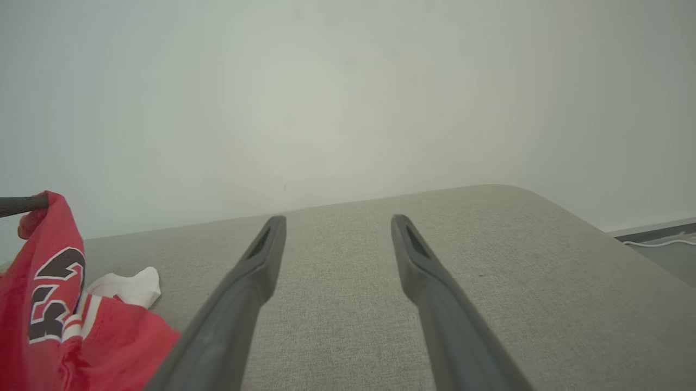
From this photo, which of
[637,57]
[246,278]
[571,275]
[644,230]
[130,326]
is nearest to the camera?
[246,278]

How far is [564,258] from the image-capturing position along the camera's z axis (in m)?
0.283

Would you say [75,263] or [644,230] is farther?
[644,230]

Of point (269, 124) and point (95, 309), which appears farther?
point (269, 124)

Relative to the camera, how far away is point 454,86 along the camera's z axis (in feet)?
1.804

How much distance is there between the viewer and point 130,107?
1.755 feet

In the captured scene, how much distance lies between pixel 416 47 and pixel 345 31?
142 mm

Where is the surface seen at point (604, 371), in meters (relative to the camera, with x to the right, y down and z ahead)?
(0.181, 0.110, 0.177)

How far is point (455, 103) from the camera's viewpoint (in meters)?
0.564

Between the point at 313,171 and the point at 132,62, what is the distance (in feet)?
1.352

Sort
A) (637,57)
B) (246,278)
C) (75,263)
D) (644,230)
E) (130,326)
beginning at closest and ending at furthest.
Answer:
(246,278) → (130,326) → (75,263) → (637,57) → (644,230)

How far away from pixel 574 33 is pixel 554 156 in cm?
25.6

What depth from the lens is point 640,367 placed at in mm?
175

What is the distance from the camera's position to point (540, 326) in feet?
0.709

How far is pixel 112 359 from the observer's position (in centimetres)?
18.6

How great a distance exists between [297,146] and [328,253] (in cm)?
33.3

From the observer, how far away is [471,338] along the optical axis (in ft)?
0.203

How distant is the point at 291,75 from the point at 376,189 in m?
0.300

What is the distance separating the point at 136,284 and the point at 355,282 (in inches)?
10.45

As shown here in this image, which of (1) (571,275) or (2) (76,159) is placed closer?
(1) (571,275)

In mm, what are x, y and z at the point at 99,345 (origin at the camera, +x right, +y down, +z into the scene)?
(-186, 97, 189)

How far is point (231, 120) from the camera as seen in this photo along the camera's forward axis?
0.556 metres

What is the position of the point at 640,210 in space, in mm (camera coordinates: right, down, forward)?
(798, -13, 690)
